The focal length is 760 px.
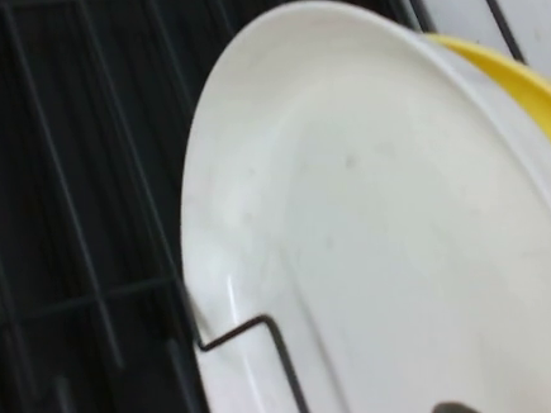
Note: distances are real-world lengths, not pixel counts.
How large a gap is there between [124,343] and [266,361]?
62 millimetres

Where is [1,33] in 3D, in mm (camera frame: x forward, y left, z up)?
(334, 117, 74)

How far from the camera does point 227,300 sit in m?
0.288

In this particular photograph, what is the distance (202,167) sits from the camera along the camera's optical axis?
0.895 feet

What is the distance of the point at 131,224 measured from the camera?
324 millimetres

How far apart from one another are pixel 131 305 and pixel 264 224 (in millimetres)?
75

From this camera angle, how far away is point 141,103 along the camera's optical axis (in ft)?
1.146

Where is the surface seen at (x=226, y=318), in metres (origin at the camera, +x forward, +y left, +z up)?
(0.288, 0.019, -0.043)

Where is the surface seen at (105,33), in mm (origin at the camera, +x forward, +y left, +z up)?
(353, 77, 78)

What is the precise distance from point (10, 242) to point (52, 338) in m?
0.043

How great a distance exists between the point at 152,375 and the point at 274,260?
7.6cm

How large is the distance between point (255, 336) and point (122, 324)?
59 millimetres

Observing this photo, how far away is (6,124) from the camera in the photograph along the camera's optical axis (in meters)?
0.322

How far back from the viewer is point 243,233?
0.917ft

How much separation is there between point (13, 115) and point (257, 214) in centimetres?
12.2

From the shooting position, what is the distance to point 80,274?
0.308 m

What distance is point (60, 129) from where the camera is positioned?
32.9 centimetres

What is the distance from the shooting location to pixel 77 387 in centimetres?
29.3
